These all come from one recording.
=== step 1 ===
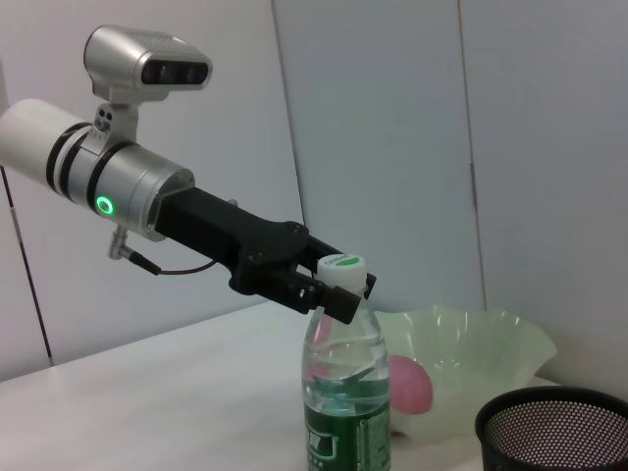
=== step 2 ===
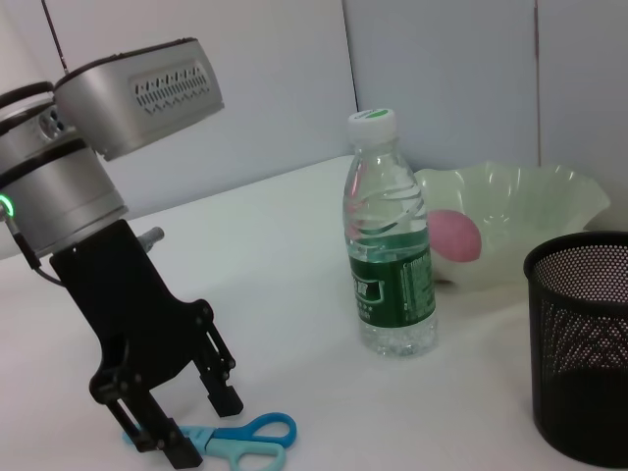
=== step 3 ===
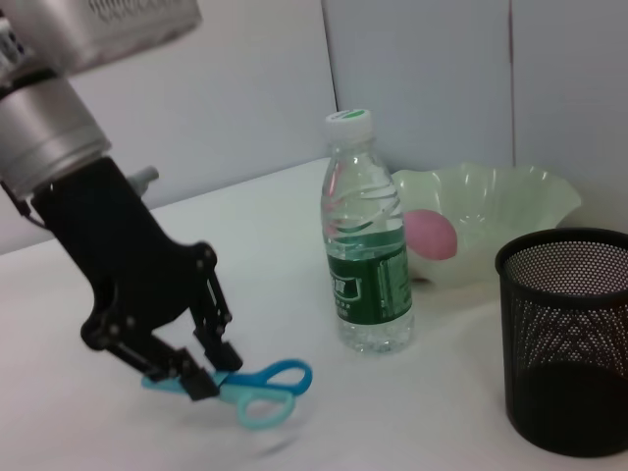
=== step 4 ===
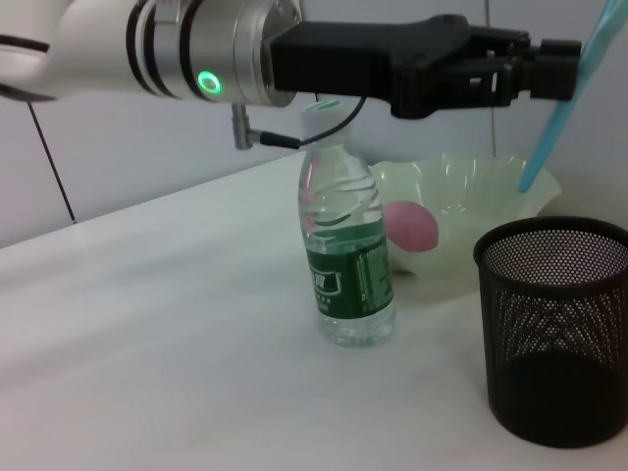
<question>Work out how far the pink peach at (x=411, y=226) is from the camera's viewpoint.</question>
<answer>50.7 centimeters.</answer>
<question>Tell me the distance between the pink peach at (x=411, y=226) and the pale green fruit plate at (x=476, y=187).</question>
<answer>Roughly 15.0 centimeters.</answer>
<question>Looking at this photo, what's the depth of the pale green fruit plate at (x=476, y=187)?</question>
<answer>The depth is 62.3 centimeters.</answer>
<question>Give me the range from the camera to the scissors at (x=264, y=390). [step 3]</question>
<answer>The scissors at (x=264, y=390) sits about 37.5 centimeters away.</answer>
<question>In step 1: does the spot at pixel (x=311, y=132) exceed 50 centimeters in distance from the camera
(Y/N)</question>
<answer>Y</answer>
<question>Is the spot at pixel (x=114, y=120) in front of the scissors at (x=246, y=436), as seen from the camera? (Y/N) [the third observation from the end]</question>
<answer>Y</answer>
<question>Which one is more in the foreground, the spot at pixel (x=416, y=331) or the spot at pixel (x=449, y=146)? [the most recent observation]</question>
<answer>That's the spot at pixel (x=416, y=331).</answer>
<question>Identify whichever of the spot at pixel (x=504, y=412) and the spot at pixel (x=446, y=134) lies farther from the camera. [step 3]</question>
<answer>I'd go with the spot at pixel (x=446, y=134).</answer>
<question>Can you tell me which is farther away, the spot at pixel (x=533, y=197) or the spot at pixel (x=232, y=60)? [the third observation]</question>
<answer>The spot at pixel (x=232, y=60).</answer>
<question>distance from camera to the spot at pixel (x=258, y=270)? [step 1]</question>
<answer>Somewhere near 37.6 centimeters.</answer>
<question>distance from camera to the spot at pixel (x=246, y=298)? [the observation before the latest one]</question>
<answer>56.5 centimeters or so.</answer>
